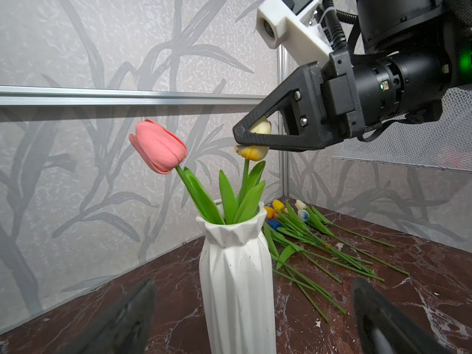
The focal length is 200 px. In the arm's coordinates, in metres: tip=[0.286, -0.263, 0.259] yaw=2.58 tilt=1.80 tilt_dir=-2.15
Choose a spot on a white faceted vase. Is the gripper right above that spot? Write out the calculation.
White faceted vase: at (235, 261)
Spot straight below the gripper: below the picture
Error right in the picture ≈ -0.018 m
Error up in the picture ≈ 0.085 m
Picture right, in the arm's axes = (cos(yaw), sin(yaw)) = (cos(2.58), sin(2.58)) = (-0.846, 0.533)
Picture up, in the arm's axes = (-sin(yaw), cos(yaw)) = (-0.533, -0.846)
Move = error right × picture right + error up × picture up = -0.018 × (-0.846, 0.533) + 0.085 × (-0.533, -0.846) = (-0.030, -0.082) m
Goal = tip + move = (0.286, -0.263) + (-0.030, -0.082) = (0.256, -0.345) m
Distance to move = √((-0.030)² + (-0.082)²) = 0.087 m
Lined up (within 0.02 m)? 0.087 ≥ 0.02, so no
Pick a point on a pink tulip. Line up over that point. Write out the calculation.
Pink tulip: at (160, 148)
Spot straight below the gripper: below the picture
Error right in the picture ≈ -0.069 m
Error up in the picture ≈ 0.083 m
Picture right, in the arm's axes = (cos(yaw), sin(yaw)) = (cos(2.58), sin(2.58)) = (-0.846, 0.533)
Picture up, in the arm's axes = (-sin(yaw), cos(yaw)) = (-0.533, -0.846)
Move = error right × picture right + error up × picture up = -0.069 × (-0.846, 0.533) + 0.083 × (-0.533, -0.846) = (0.014, -0.107) m
Goal = tip + move = (0.286, -0.263) + (0.014, -0.107) = (0.300, -0.370) m
Distance to move = √(0.014² + (-0.107)²) = 0.108 m
Lined up before the move (within 0.02 m)? 0.108 ≥ 0.02, so no
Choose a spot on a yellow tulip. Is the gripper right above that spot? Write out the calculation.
Yellow tulip: at (252, 152)
Spot straight below the gripper: below the picture
Error right in the picture ≈ 0.005 m
Error up in the picture ≈ 0.116 m
Picture right, in the arm's axes = (cos(yaw), sin(yaw)) = (cos(2.58), sin(2.58)) = (-0.846, 0.533)
Picture up, in the arm's axes = (-sin(yaw), cos(yaw)) = (-0.533, -0.846)
Move = error right × picture right + error up × picture up = 0.005 × (-0.846, 0.533) + 0.116 × (-0.533, -0.846) = (-0.066, -0.095) m
Goal = tip + move = (0.286, -0.263) + (-0.066, -0.095) = (0.220, -0.358) m
Distance to move = √((-0.066)² + (-0.095)²) = 0.116 m
Lined up (within 0.02 m)? 0.116 ≥ 0.02, so no
